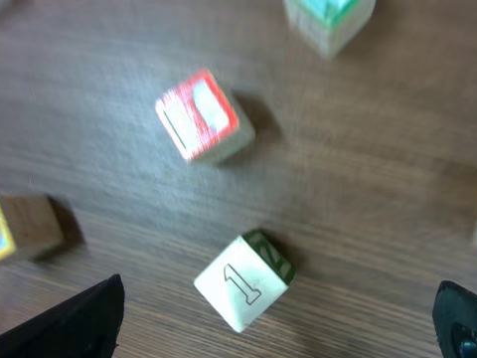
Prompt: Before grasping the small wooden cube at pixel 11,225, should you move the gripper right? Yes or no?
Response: No.

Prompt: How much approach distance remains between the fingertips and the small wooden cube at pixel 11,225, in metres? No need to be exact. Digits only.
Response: 0.06

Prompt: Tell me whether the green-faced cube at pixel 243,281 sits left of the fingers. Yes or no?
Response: Yes.

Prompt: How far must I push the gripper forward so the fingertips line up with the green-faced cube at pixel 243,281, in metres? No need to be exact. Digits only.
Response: 0.03

